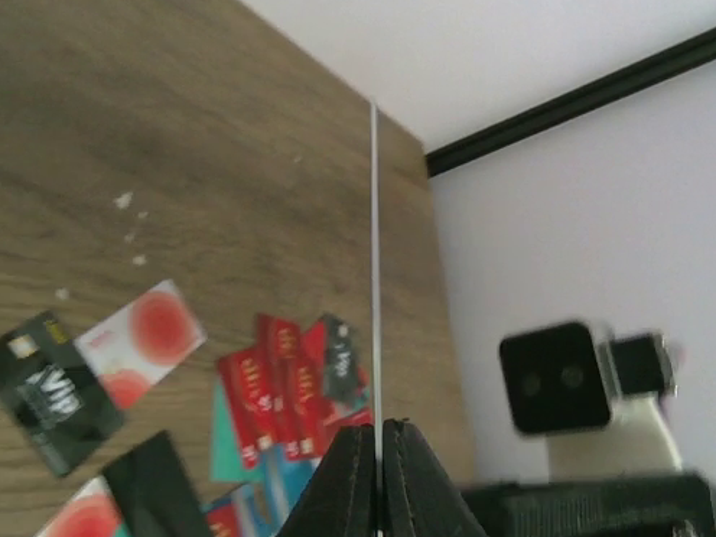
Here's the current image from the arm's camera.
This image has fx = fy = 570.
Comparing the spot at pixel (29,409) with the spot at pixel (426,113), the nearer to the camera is the spot at pixel (29,409).
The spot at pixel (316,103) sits 66.4 centimeters from the camera.
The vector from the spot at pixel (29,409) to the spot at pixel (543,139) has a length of 74.3 centimeters.
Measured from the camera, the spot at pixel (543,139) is 83.5 centimeters away.
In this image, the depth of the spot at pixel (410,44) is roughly 68.8 centimeters.
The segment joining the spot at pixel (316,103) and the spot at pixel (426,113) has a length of 22.3 centimeters.
